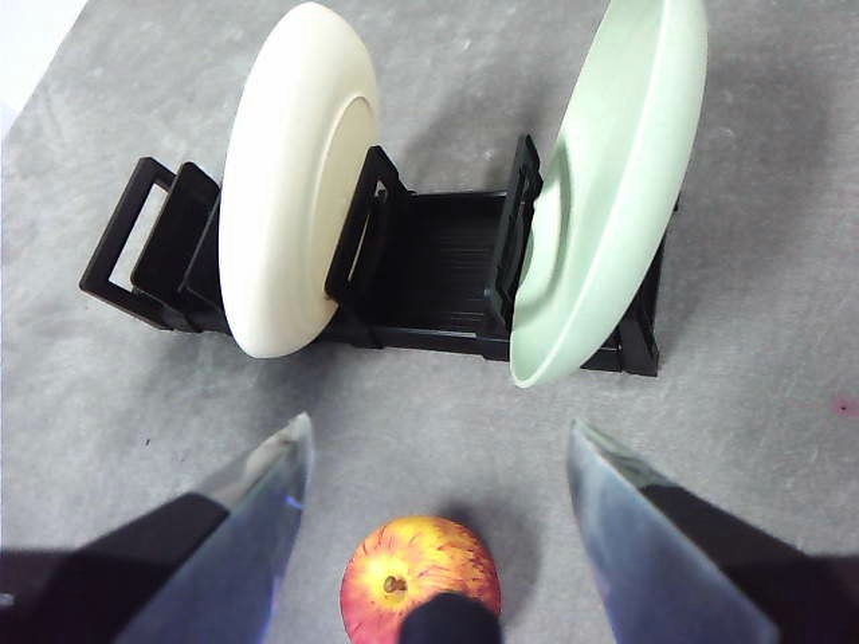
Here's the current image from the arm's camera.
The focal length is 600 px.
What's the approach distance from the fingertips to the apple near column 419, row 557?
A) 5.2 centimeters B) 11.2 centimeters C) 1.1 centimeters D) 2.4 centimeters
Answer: B
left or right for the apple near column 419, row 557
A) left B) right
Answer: A
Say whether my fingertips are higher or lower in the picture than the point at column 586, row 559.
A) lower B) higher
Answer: B
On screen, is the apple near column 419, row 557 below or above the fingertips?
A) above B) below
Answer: B
